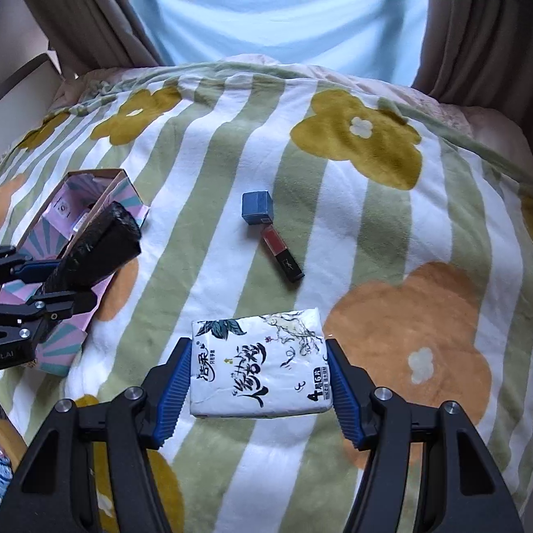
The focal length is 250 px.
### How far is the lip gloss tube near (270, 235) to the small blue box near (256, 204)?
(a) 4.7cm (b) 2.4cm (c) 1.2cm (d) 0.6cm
a

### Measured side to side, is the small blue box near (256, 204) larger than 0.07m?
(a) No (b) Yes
a

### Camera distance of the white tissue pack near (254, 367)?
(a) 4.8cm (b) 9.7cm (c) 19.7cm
b

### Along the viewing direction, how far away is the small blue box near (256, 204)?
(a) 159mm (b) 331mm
b

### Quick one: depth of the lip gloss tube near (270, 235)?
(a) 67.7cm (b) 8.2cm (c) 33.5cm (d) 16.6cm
c

